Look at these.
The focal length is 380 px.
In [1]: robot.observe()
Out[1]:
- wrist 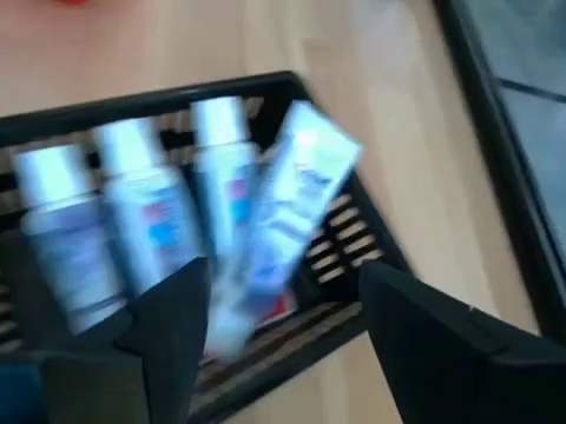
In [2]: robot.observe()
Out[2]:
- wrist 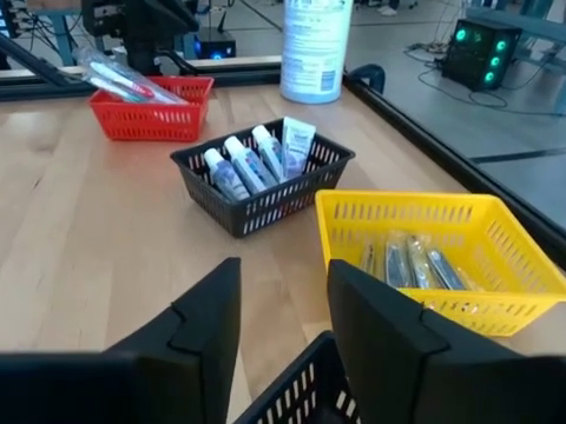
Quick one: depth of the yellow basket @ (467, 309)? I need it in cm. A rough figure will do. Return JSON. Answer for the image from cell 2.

{"estimate_cm": 25}

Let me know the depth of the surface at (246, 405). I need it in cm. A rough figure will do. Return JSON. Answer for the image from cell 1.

{"estimate_cm": 12}

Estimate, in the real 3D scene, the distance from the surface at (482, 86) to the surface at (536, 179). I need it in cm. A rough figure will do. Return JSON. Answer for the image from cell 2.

{"estimate_cm": 145}

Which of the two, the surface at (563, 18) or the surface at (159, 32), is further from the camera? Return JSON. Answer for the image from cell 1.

{"estimate": "surface at (563, 18)"}

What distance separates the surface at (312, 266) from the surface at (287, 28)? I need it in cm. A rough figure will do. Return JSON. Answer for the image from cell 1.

{"estimate_cm": 18}

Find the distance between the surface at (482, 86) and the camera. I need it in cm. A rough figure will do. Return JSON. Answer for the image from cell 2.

{"estimate_cm": 327}

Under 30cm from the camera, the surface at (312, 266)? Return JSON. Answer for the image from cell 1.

{"estimate": true}

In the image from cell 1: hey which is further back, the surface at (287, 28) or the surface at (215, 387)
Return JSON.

{"estimate": "surface at (287, 28)"}

